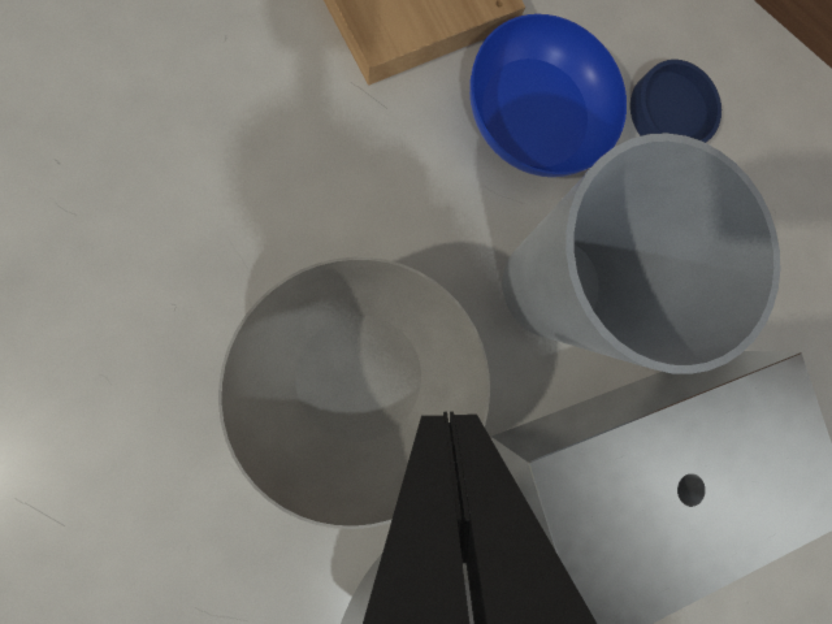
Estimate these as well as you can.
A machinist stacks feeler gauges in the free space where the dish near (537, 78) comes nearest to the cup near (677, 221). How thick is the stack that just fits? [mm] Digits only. 25
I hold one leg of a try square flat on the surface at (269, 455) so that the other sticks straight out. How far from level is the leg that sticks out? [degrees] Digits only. 17
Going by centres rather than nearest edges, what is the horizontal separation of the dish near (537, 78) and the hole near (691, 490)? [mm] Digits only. 215
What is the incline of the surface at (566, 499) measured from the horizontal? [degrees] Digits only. 0
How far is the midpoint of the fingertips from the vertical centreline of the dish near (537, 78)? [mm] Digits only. 183
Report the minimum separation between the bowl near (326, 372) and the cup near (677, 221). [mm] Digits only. 31
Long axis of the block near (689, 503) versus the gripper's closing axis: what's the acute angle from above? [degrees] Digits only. 16
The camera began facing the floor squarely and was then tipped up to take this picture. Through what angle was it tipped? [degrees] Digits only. 10
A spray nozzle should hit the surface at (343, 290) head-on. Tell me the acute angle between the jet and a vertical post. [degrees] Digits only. 57
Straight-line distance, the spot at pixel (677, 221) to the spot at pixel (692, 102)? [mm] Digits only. 138
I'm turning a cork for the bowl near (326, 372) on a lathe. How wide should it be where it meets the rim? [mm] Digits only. 106
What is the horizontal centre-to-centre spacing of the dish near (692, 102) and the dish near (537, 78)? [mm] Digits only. 95
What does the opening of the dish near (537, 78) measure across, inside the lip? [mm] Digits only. 91
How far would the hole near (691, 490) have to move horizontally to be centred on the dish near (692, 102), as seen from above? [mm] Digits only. 224
